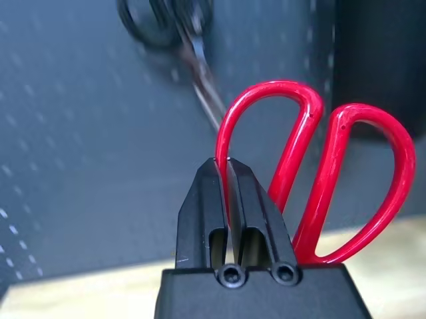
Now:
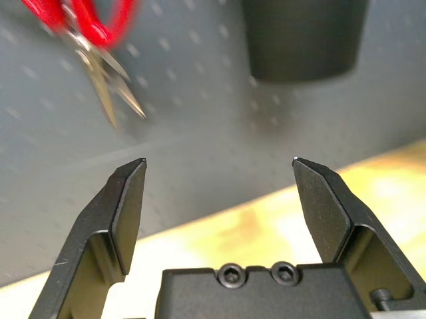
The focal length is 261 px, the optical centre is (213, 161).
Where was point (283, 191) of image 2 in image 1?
[329, 240]
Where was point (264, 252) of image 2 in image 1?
hidden
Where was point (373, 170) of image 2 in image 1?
[421, 234]
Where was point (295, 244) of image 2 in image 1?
hidden
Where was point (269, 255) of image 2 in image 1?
hidden
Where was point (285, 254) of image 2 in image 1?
hidden
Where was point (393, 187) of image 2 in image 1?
out of view
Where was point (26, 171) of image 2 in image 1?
[126, 190]
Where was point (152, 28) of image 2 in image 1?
hidden
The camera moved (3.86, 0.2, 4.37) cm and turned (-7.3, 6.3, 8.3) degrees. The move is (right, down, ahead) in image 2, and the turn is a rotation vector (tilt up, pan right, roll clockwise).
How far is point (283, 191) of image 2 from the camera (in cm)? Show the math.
In image 1: (329, 240)
Lens distortion: small
Without the rotation = (329, 240) rotated by (7.3, -6.3, -8.3) degrees = (301, 188)
Disparity in x = 301 − 283 = 18 px
Pixels from centre = 301 − 213 = 88 px
Depth = (focal length × move right − pixels from centre × move ahead) / disparity = (261 × 3.86 − 88 × 4.37) / 18 = (1007.46 − 384.56) / 18 = 622.9 / 18 = 34.6 cm
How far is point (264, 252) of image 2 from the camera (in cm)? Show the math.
In image 1: hidden, so can't triangulate
Estimated depth ≈ 28.7 cm
